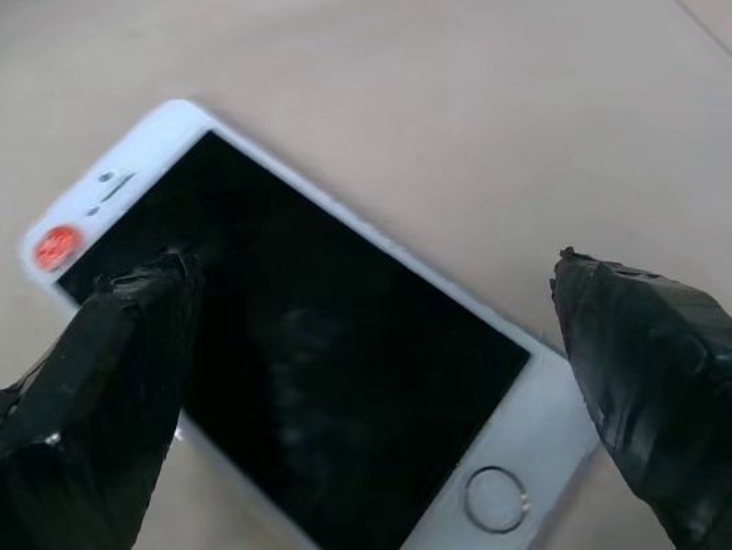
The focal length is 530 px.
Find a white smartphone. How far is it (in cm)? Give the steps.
Location: (385, 414)
Edge pixels: (224, 467), (384, 236)
Size in pixels = √((384 - 224)² + (467 - 236)²) = 281 px
True size ≈ 5.5 cm
Distance = focal length × true size / size in pixels = 530 × 5.5 / 281 = 10.4 cm
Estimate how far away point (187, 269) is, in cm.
9.4
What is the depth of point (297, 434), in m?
0.097
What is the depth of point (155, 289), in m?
0.077
